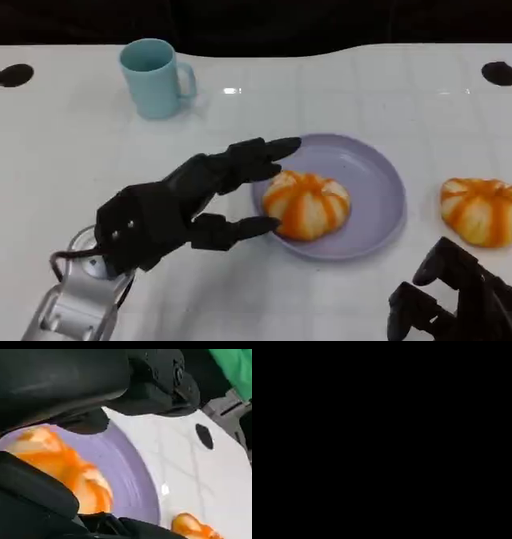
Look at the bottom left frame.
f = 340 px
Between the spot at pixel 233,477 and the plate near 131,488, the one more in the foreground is the plate near 131,488.
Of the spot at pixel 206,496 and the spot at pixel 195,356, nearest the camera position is the spot at pixel 206,496.
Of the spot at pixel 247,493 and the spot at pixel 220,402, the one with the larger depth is the spot at pixel 220,402.
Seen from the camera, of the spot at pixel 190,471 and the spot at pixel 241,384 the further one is the spot at pixel 241,384.
